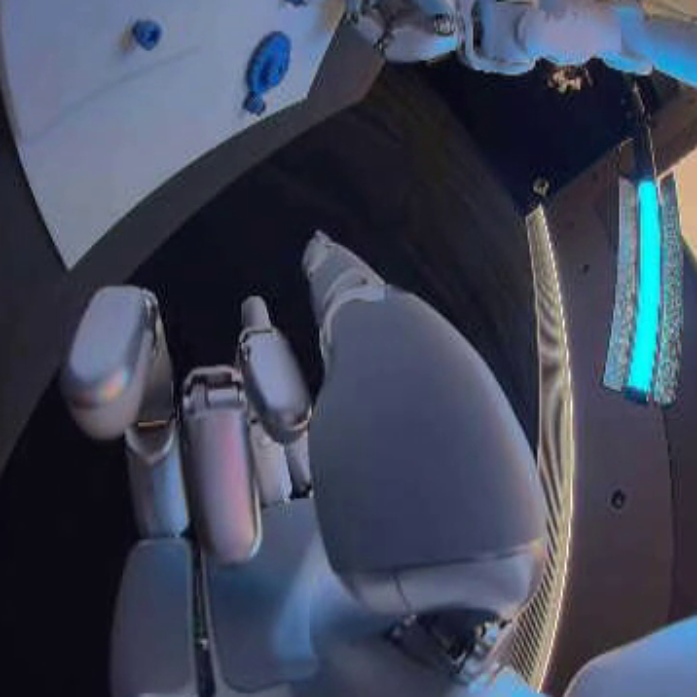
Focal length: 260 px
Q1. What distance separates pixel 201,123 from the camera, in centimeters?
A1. The depth is 19.2 centimeters.

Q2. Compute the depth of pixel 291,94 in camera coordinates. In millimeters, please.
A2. About 310 millimeters from the camera.

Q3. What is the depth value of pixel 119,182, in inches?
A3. Approximately 5.6 inches.

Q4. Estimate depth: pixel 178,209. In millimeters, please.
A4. 260 millimeters.

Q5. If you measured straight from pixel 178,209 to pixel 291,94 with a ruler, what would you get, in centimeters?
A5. Close to 21.4 centimeters.

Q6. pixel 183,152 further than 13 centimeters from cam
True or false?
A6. True

